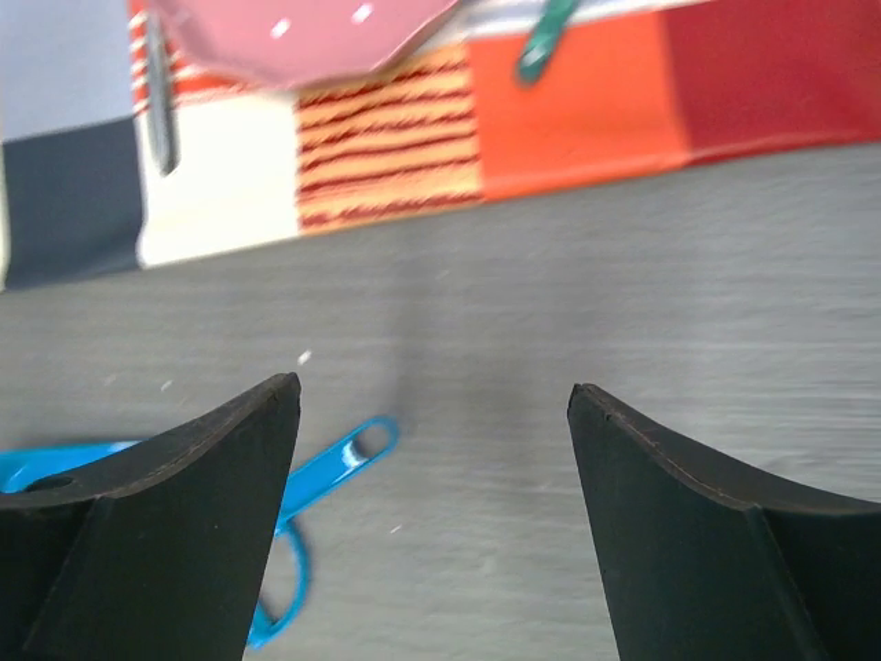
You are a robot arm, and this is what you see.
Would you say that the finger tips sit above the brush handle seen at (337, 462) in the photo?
Yes.
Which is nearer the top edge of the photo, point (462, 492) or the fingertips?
The fingertips.
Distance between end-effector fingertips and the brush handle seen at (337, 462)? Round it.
13 cm.
